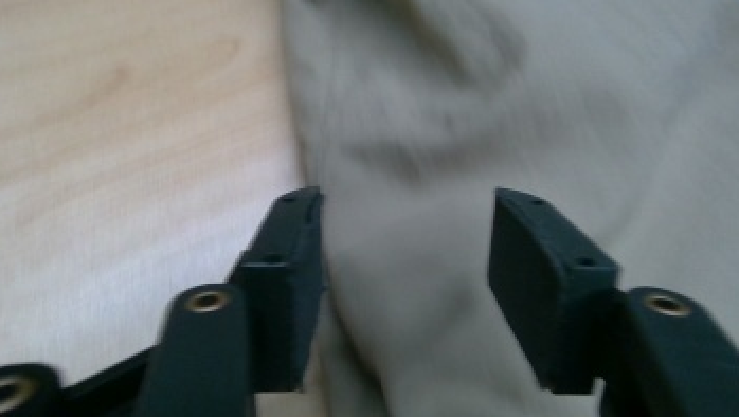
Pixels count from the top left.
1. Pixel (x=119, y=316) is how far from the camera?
0.129 m.
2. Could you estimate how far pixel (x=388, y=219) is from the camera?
0.148 m.
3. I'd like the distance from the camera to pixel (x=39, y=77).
0.157 m.
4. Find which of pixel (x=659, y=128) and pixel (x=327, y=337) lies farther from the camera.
Pixel (x=659, y=128).
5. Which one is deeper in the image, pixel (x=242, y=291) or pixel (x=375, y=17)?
Pixel (x=375, y=17).
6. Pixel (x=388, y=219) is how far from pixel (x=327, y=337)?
0.045 m.
